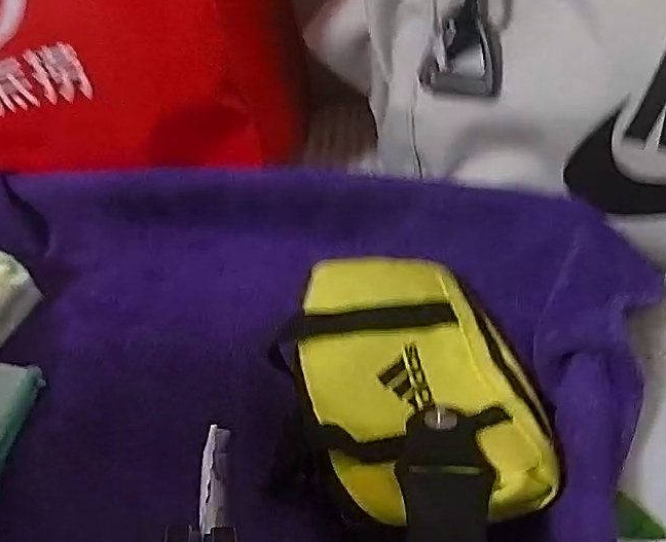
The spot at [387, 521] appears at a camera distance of 6.3 inches.
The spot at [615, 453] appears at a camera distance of 6.8 inches.
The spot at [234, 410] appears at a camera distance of 8.8 inches.
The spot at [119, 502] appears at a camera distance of 8.0 inches.
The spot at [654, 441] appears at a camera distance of 7.9 inches.
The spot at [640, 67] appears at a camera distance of 8.0 inches.
